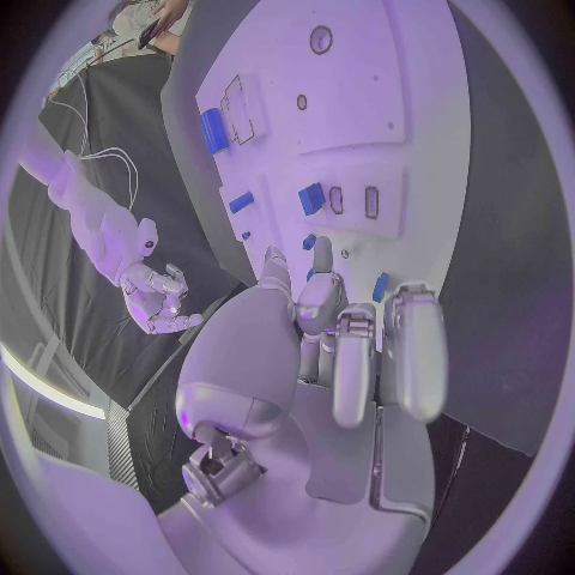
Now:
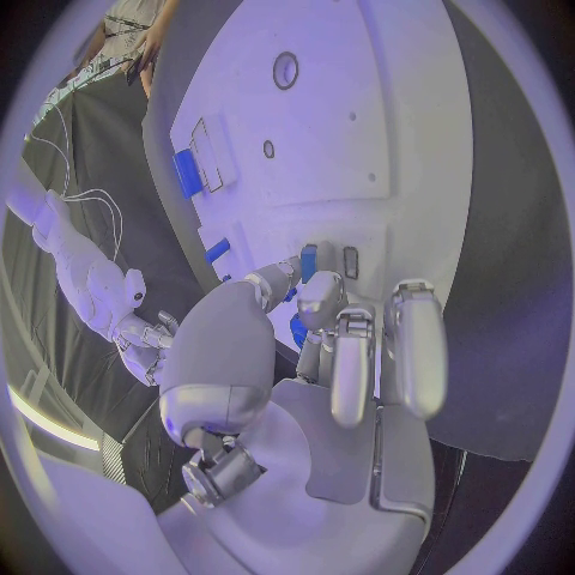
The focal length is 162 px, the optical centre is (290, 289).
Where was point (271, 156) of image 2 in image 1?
[303, 108]
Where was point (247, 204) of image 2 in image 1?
[275, 155]
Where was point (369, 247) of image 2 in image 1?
[388, 187]
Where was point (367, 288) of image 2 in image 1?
[385, 228]
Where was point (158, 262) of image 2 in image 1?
[172, 231]
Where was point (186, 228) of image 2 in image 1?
[203, 190]
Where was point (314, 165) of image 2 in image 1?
[342, 116]
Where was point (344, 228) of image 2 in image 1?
[366, 170]
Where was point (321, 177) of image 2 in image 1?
[348, 126]
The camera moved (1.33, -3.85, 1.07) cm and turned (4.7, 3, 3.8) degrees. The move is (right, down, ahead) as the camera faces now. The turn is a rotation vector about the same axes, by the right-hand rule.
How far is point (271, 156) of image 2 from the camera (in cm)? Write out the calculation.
In image 1: (303, 108)
Lens distortion: too large to triangulate
Depth by eye ≈ 11.7 cm
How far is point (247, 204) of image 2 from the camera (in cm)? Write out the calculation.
In image 1: (275, 155)
Lens distortion: too large to triangulate
Depth by eye ≈ 17.6 cm
